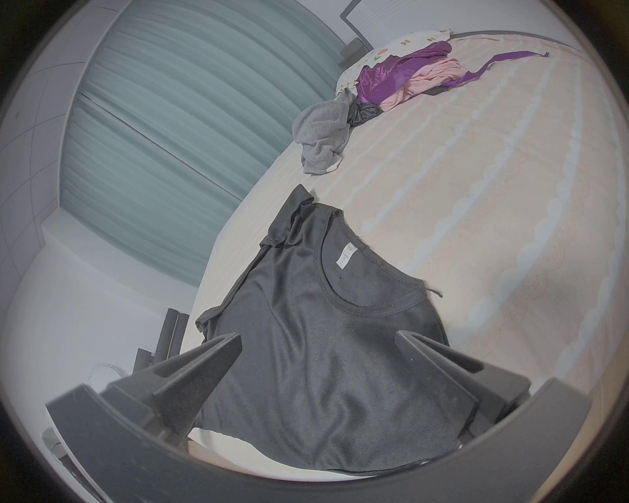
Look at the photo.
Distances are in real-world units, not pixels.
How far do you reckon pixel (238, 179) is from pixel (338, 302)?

Around 163.2 centimeters.

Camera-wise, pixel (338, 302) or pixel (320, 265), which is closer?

Pixel (338, 302).

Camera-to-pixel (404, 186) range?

Around 19.4 centimeters.

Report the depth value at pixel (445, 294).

Around 11.3 centimeters.

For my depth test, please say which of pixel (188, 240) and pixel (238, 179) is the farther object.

Pixel (188, 240).

